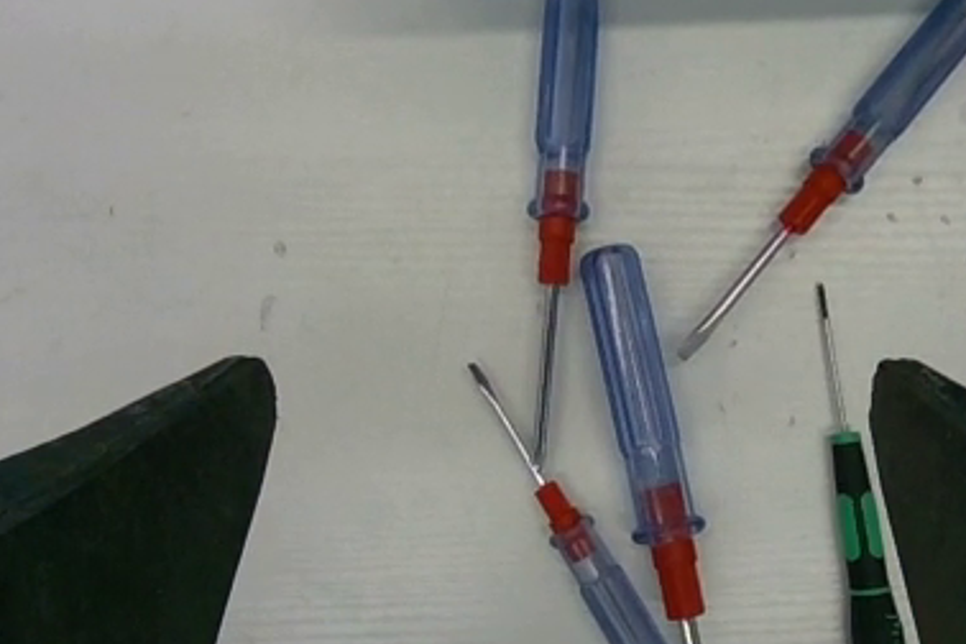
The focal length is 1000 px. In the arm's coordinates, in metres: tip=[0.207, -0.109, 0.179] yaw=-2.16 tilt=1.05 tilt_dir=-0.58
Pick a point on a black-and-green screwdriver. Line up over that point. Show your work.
Black-and-green screwdriver: pixel (870, 578)
Where the gripper would land: (599, 413)
Error right in the picture ≈ 0.085 m
Error up in the picture ≈ -0.051 m
Picture right, in the arm's axes = (cos(yaw), sin(yaw)) = (cos(-2.16), sin(-2.16)) = (-0.556, -0.831)
Picture up, in the arm's axes = (-sin(yaw), cos(yaw)) = (0.831, -0.556)
Move = error right × picture right + error up × picture up = 0.085 × (-0.556, -0.831) + (-0.051) × (0.831, -0.556) = (-0.090, -0.042) m
New position = tip + move = (0.207, -0.109) + (-0.090, -0.042) = (0.117, -0.151) m
Distance to move = √((-0.090)² + (-0.042)²) = 0.099 m
Already lined up (within 0.02 m)? 0.099 ≥ 0.02, so no
